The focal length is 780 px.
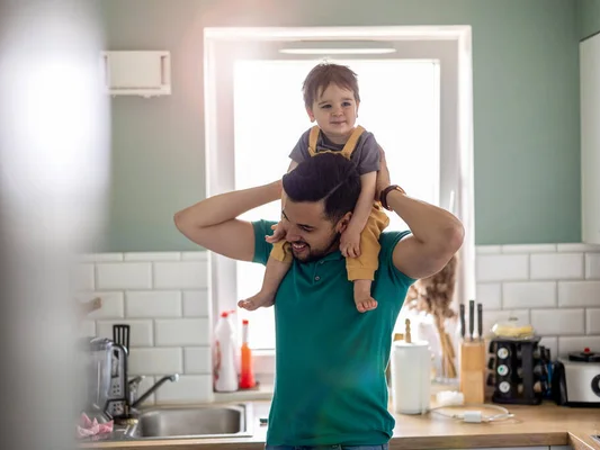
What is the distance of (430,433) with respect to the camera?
88.8 inches

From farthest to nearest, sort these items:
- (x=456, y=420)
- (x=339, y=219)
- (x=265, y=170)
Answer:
(x=265, y=170)
(x=456, y=420)
(x=339, y=219)

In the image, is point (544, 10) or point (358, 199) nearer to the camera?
point (358, 199)

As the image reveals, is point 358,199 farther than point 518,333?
No

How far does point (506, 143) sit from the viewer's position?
2763 millimetres

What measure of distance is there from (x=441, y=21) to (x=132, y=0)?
1.09 metres

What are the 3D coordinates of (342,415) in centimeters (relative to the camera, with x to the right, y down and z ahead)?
(9, 39, 158)

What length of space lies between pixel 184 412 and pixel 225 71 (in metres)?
1.22

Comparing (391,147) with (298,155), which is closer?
(298,155)

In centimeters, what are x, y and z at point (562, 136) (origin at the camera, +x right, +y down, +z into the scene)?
(93, -31, 276)

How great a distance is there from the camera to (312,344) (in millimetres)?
1576

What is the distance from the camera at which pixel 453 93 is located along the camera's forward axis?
2898mm

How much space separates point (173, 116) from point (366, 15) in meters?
0.76

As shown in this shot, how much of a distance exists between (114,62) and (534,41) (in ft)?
4.83

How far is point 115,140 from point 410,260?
147cm

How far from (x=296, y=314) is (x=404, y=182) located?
1.38m

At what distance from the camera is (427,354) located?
2.48 metres

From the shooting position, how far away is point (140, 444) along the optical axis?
7.37 feet

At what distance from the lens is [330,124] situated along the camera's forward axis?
61.9 inches

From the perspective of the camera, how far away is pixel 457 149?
2914 mm

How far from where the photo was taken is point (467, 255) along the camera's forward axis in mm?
2839

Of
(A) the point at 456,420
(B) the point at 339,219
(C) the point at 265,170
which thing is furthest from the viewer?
(C) the point at 265,170

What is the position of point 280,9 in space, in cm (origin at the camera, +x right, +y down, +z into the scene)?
(-7, -76, 272)
